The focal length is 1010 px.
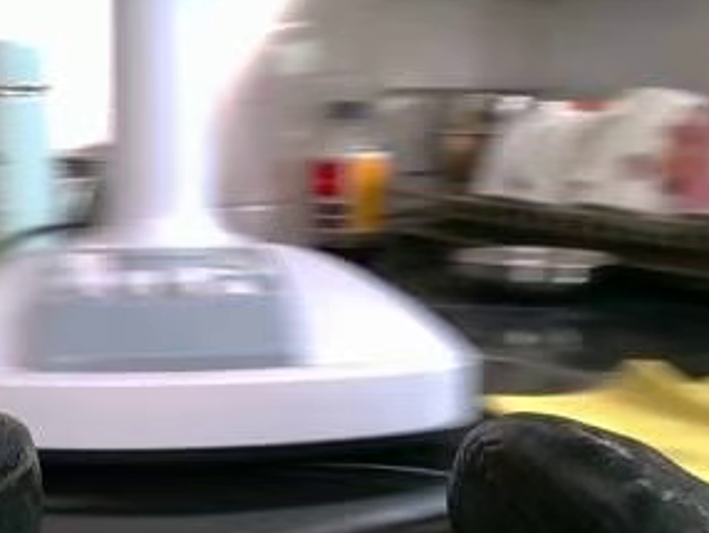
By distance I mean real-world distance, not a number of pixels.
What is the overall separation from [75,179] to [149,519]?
0.36m

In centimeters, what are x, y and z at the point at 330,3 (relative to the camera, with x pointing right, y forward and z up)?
(-2.7, 93.8, 23.8)

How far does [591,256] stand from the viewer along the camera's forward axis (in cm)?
72.7

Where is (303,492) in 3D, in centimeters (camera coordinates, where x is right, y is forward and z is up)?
(-1.8, 33.1, -7.5)

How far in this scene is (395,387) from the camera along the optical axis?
0.36 m

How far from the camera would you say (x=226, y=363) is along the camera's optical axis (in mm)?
343

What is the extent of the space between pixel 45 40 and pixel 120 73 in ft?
0.52

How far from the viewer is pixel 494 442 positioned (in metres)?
0.10

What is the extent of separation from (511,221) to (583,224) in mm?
72

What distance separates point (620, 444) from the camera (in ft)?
0.28

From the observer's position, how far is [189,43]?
0.47 m

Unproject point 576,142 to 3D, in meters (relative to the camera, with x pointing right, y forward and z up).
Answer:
(0.160, 0.793, 0.092)

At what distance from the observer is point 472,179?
0.88m

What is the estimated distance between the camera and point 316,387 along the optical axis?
0.35 m

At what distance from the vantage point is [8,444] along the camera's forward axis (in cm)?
8.6
